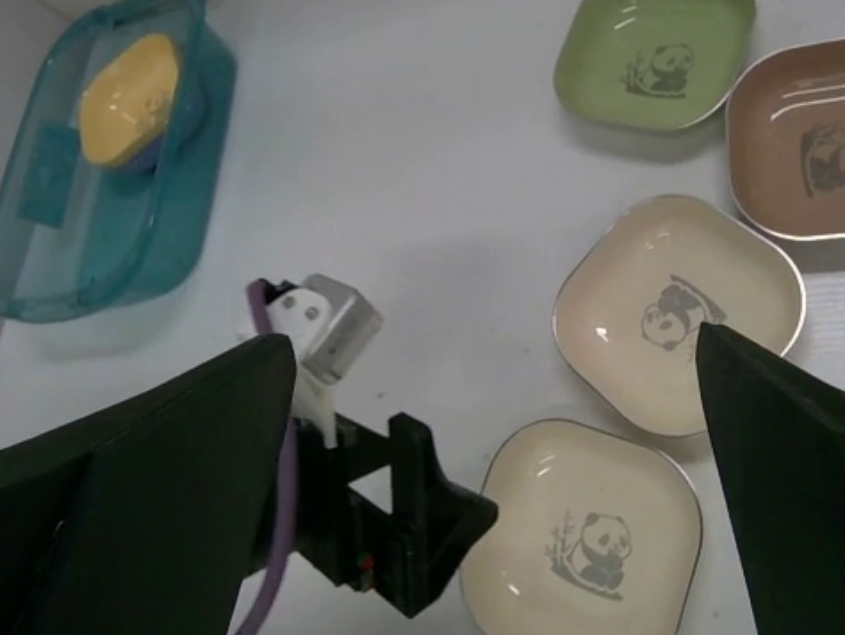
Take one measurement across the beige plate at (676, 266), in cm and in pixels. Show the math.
Physical span: about 14.8 cm
Edges: (601, 393), (753, 232)
Span in the image = sqrt((753 - 601)^2 + (393 - 232)^2) = 221 px
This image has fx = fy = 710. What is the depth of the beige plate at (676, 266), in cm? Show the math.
Distance from the camera = focal length * physical span / span in the image = 710 * 14.8 / 221 = 47.5 cm
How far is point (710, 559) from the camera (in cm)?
42.2
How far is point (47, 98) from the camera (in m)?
0.788
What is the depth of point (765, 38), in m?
0.530
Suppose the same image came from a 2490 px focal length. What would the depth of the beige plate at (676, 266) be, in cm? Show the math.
Distance from the camera = focal length * physical span / span in the image = 2490 * 14.8 / 221 = 166.8 cm
